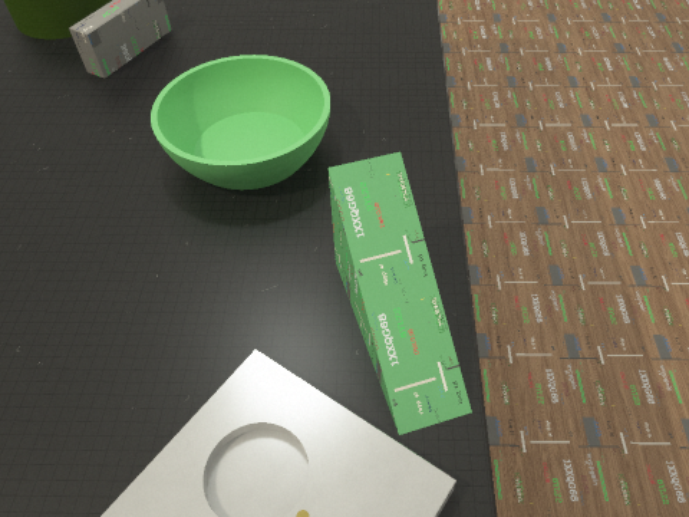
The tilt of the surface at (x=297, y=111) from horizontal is 56°.
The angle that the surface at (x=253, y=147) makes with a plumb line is 90°.
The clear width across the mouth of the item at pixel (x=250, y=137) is 12.7cm.
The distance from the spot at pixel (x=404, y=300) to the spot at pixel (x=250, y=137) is 23.0cm.
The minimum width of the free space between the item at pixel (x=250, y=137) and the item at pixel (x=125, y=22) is 11.0cm.
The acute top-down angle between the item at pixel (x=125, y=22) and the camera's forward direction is 33°.
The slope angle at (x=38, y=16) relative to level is 90°.
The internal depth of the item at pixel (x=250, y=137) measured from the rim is 4.1cm.
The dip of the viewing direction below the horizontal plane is 51°.
